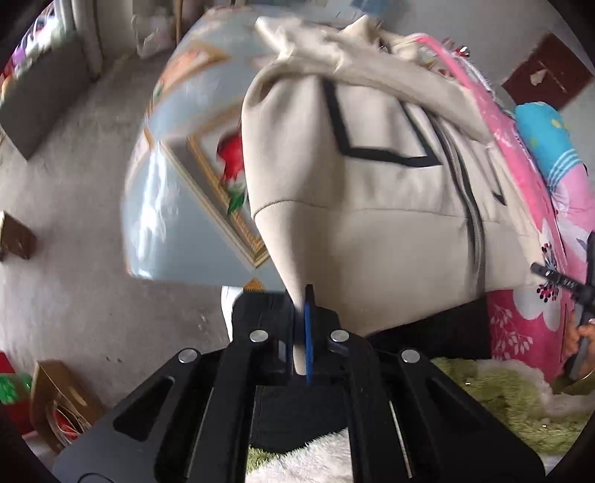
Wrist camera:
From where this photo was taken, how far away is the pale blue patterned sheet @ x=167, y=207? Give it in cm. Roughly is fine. Depth: 15 cm.
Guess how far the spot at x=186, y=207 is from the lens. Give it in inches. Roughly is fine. About 6 in from the camera.
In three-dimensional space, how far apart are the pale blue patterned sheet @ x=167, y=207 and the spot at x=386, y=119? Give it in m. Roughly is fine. approx 0.23 m
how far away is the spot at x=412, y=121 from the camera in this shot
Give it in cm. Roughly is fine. That's 22 cm.
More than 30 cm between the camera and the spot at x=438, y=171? No.
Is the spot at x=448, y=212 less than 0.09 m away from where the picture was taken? No.
